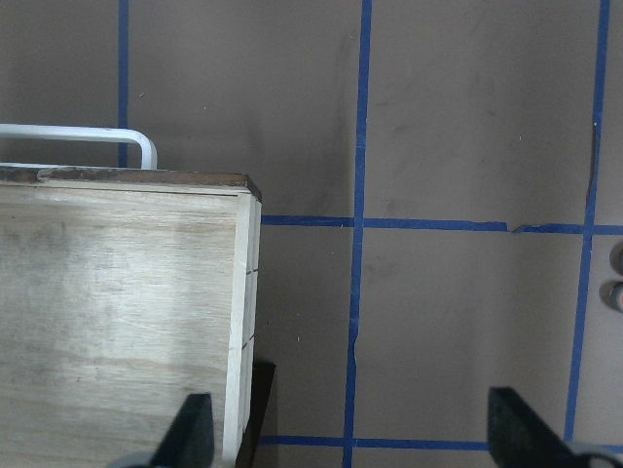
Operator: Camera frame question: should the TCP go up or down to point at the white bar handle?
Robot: up
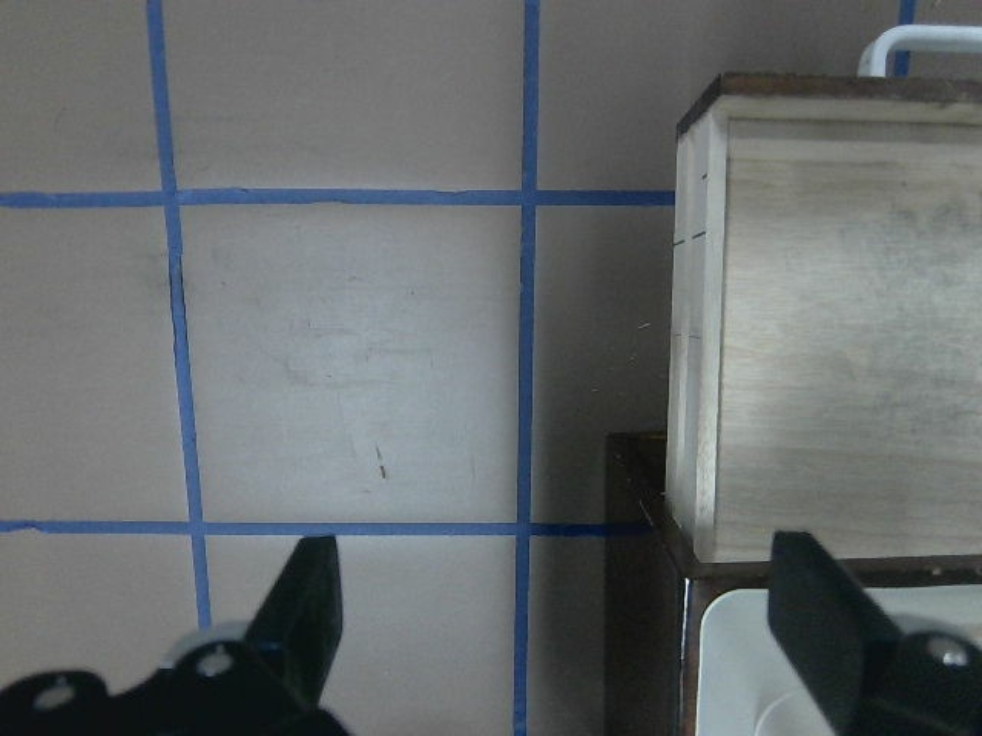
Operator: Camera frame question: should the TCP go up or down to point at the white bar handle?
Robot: up
